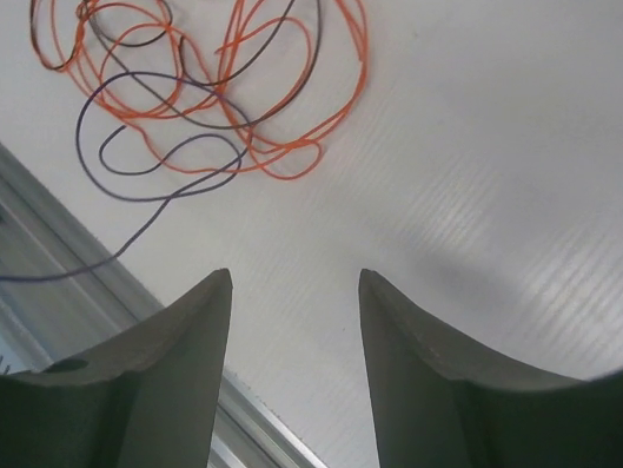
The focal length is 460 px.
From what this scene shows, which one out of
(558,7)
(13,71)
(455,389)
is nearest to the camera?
(455,389)

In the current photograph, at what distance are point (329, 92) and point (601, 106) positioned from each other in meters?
0.14

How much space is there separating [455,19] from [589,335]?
0.17 metres

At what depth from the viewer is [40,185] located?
0.36m

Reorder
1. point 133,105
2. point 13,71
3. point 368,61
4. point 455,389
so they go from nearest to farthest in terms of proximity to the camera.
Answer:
point 455,389 → point 368,61 → point 133,105 → point 13,71

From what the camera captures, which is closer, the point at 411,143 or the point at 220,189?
the point at 411,143

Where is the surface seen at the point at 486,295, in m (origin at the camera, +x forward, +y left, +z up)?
(0.232, -0.088, -0.031)

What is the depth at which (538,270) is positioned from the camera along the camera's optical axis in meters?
0.22

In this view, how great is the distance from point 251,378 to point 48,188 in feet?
0.73

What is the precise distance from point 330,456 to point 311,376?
0.152ft

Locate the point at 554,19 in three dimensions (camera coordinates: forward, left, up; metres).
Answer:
(0.222, -0.116, 0.102)

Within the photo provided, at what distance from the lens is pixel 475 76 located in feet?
0.77

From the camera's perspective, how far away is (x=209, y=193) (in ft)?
0.97

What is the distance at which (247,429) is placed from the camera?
0.937 feet

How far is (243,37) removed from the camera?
0.939ft

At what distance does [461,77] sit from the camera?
9.35 inches

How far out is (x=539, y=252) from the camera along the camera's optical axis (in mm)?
223

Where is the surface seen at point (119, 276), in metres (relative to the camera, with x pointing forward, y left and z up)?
(0.326, 0.138, -0.031)

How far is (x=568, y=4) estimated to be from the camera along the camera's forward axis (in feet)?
0.72

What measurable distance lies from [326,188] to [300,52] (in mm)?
83

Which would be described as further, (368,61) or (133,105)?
(133,105)

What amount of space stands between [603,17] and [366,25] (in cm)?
11.3

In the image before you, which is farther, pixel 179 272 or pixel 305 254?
pixel 179 272
